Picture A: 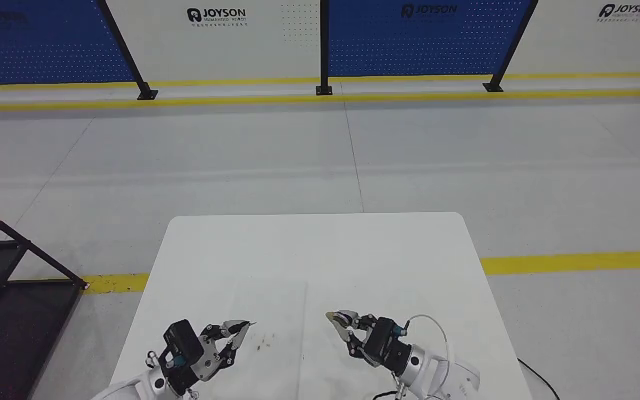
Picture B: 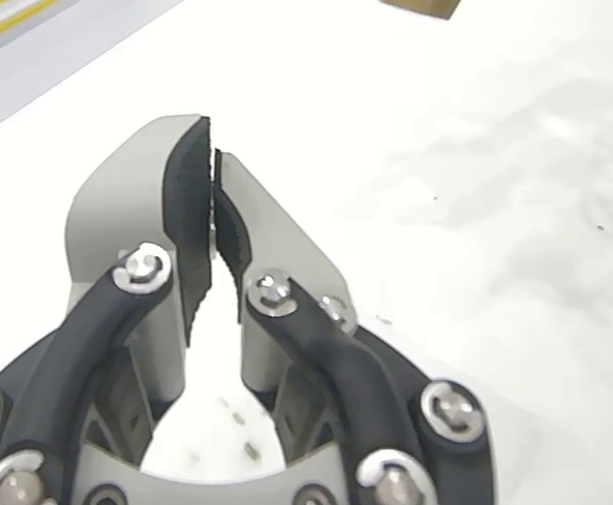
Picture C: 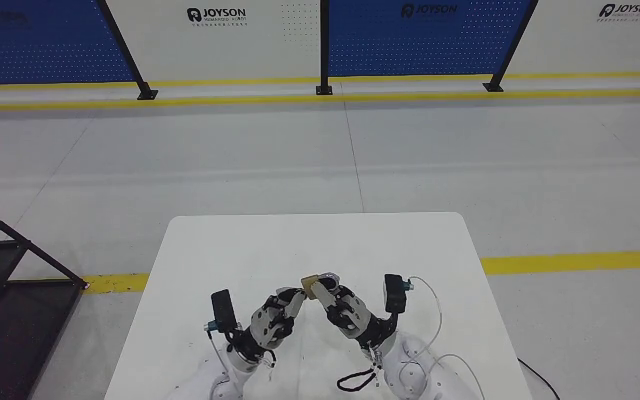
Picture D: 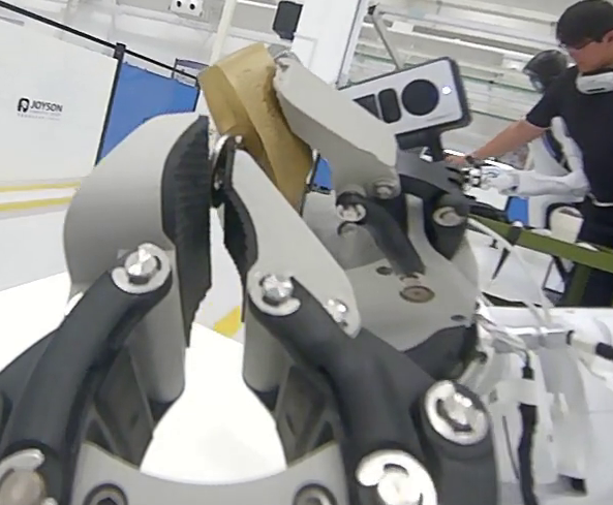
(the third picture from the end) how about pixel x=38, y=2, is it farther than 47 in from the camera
Yes
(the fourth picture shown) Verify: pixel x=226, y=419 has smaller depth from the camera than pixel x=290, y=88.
No
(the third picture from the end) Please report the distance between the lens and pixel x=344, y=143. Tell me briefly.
Around 17.6 in.
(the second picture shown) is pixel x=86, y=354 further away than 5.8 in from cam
No
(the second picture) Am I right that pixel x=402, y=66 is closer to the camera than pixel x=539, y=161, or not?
No
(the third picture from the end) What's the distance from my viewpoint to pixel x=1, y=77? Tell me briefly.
The depth is 62.4 in.
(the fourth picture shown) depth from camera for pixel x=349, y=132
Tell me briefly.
The depth is 5.4 in.
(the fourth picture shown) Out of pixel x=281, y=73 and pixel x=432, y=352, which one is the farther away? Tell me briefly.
Pixel x=432, y=352.
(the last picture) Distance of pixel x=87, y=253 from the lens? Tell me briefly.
That's 3.7 in.
